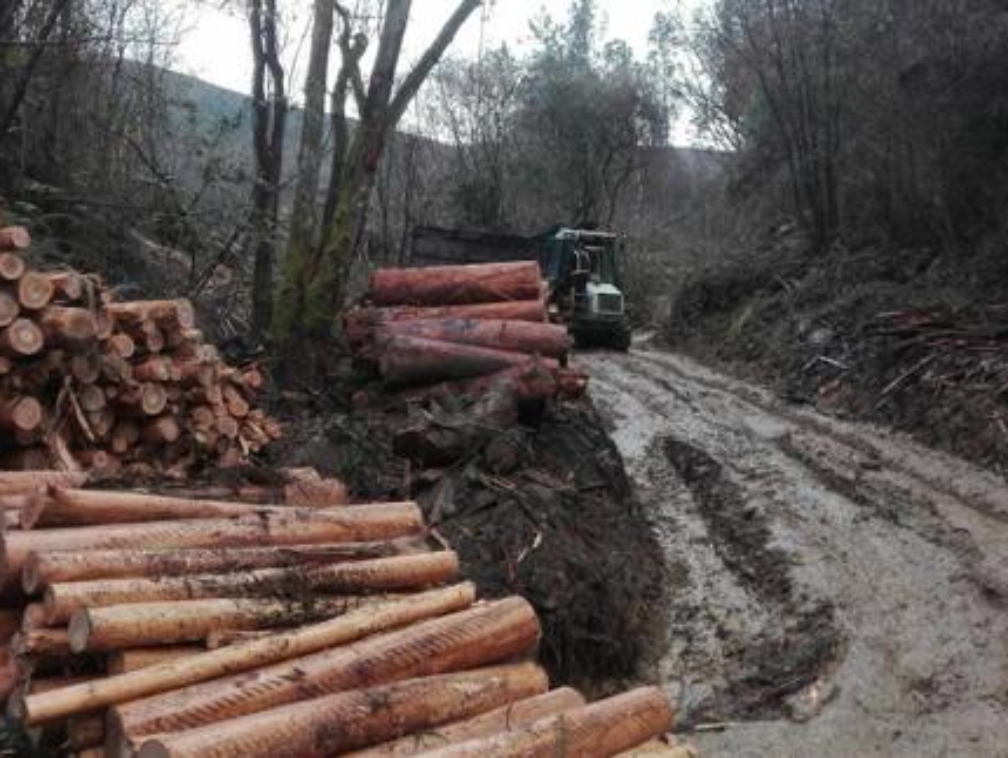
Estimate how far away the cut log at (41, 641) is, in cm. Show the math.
Edge pixels: (11, 643), (69, 643)
Actual size ≈ 22.7 cm
Apparent size = 69 - 11 = 58 px
Focal length ≈ 1100 px
Distance = focal length × actual size / apparent size = 1100 × 22.7 / 58 = 430.5 cm
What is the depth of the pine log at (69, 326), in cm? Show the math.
Edge pixels: (40, 324), (99, 324)
Actual size ≈ 38.1 cm
Apparent size = 99 - 40 = 59 px
Distance = focal length × actual size / apparent size = 1100 × 38.1 / 59 = 710.3 cm
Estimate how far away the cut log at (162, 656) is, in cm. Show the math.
Edge pixels: (105, 670), (204, 648)
Actual size ≈ 40.0 cm
Apparent size = √((204 - 105)² + (670 - 648)²) = 101 px
Distance = focal length × actual size / apparent size = 1100 × 40.0 / 101 = 435.6 cm
